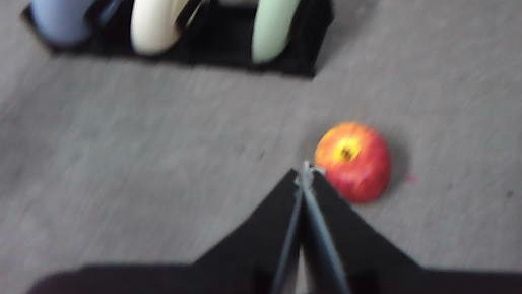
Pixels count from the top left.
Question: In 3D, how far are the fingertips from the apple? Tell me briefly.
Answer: 27.6 centimetres away.

